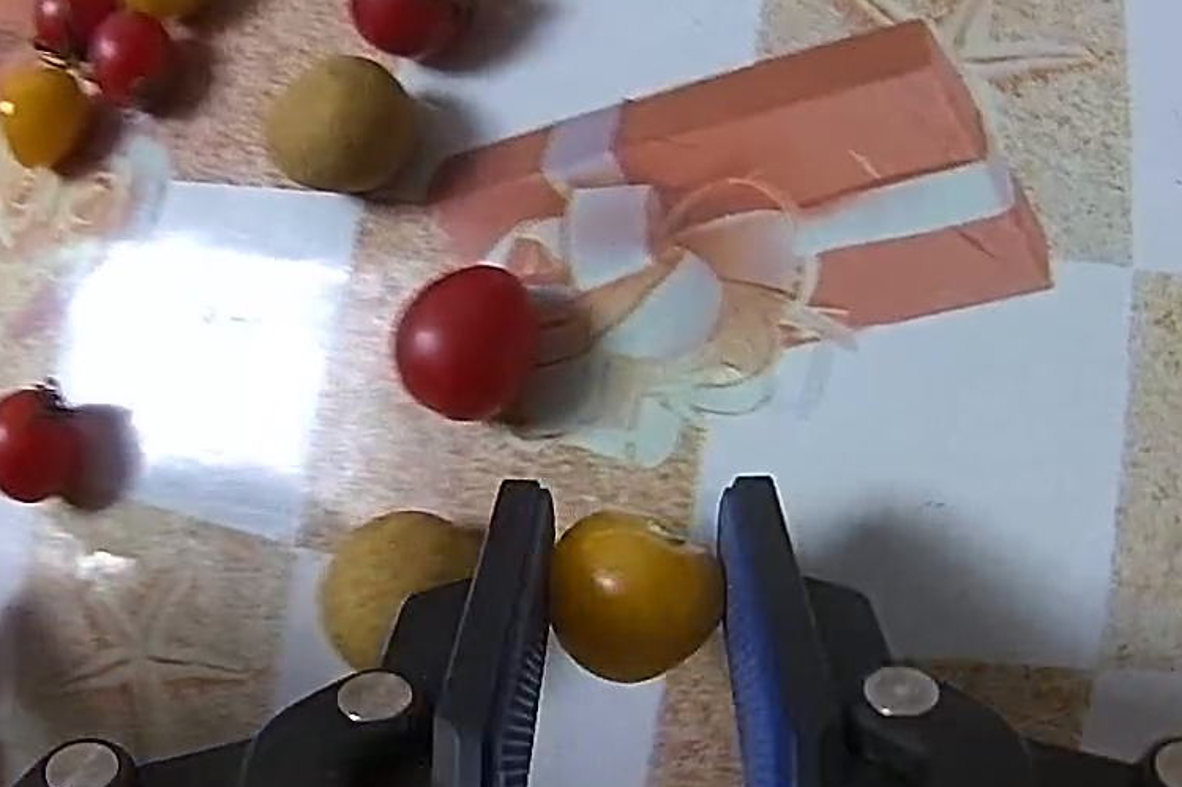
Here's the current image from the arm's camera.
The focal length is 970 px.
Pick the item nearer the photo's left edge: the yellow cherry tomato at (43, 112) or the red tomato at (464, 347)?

the yellow cherry tomato

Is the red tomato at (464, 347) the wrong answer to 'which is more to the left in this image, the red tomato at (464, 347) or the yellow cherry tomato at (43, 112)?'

yes

